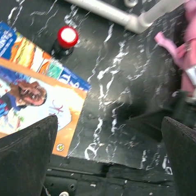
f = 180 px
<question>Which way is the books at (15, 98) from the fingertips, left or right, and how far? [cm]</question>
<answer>left: 16.1</answer>
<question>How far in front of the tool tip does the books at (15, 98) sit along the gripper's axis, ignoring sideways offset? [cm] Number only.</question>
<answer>11.1</answer>
